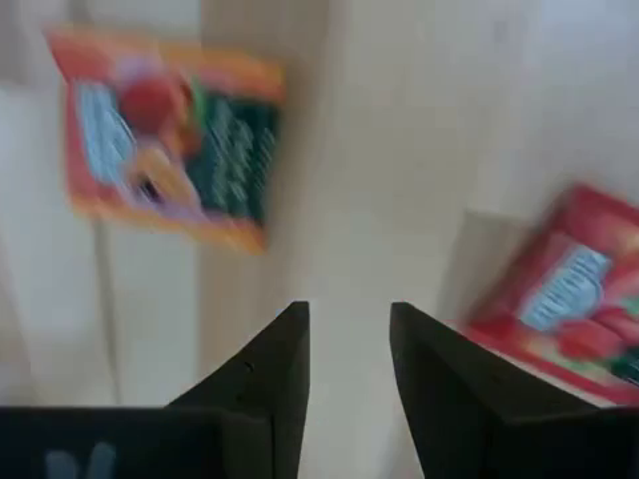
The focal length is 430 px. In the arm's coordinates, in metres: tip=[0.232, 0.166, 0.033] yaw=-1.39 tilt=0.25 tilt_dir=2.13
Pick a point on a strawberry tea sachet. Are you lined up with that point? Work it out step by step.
Strawberry tea sachet: pixel (607, 308)
Spot straight below the gripper: (368, 244)
Error right in the picture ≈ 0.076 m
Error up in the picture ≈ -0.012 m
Picture right, in the arm's axes = (cos(yaw), sin(yaw)) = (cos(-1.39), sin(-1.39)) = (0.180, -0.984)
Picture up, in the arm's axes = (-sin(yaw), cos(yaw)) = (0.984, 0.180)
Move = error right · picture right + error up · picture up = 0.076 · (0.180, -0.984) + (-0.012) · (0.984, 0.180) = (0.002, -0.077) m
New position = tip + move = (0.232, 0.166) + (0.002, -0.077) = (0.234, 0.089) m
Distance to move = √(0.002² + (-0.077)²) = 0.077 m
Lined up (within 0.02 m)? 0.077 ≥ 0.02, so no
